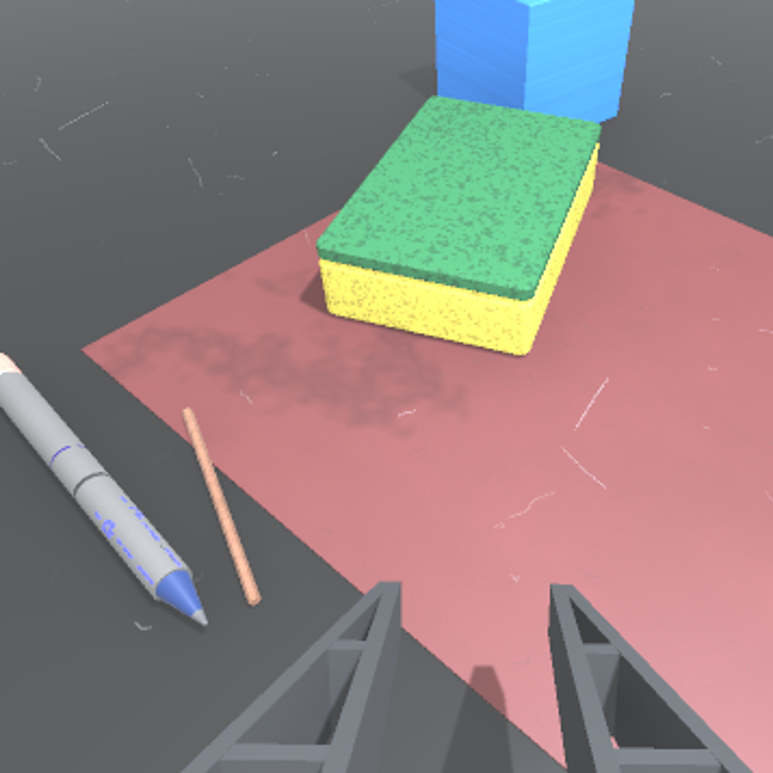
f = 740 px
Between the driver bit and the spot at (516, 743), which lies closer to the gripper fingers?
The spot at (516, 743).

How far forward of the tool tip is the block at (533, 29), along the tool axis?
0.200 m.

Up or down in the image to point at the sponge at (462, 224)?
Up.

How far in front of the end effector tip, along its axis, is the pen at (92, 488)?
0.060 m.

